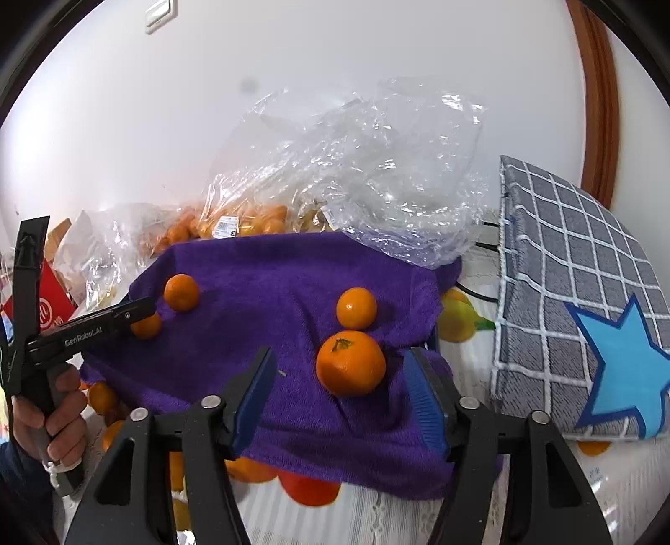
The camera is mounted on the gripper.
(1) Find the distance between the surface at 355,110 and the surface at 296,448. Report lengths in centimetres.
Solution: 40.3
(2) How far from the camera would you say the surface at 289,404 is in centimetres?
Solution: 15.7
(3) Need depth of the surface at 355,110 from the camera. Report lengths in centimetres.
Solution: 32.1
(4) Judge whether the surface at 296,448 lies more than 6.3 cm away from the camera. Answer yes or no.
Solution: yes
